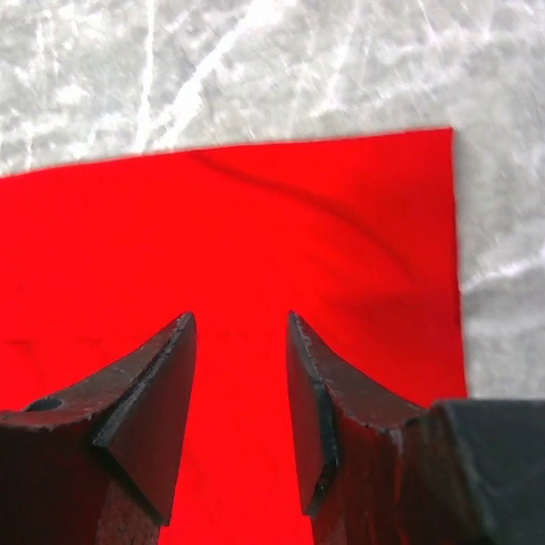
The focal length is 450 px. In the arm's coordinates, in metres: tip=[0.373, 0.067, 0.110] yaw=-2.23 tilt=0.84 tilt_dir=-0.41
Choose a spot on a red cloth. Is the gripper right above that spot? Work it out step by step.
Red cloth: pixel (27, 278)
Where the gripper would land: (295, 293)
Error right in the image ≈ -0.171 m
Error up in the image ≈ 0.004 m
Image right, in the arm's axes = (cos(yaw), sin(yaw)) = (cos(-2.23), sin(-2.23)) = (-0.612, -0.790)
Image up, in the arm's axes = (-sin(yaw), cos(yaw)) = (0.790, -0.612)
Move = error right * image right + error up * image up = -0.171 * (-0.612, -0.790) + 0.004 * (0.790, -0.612) = (0.108, 0.133) m
New position = tip + move = (0.373, 0.067) + (0.108, 0.133) = (0.481, 0.200) m
Distance to move = sqrt(0.108^2 + 0.133^2) = 0.171 m
Lined up (within 0.02 m)? 0.171 >= 0.02, so no
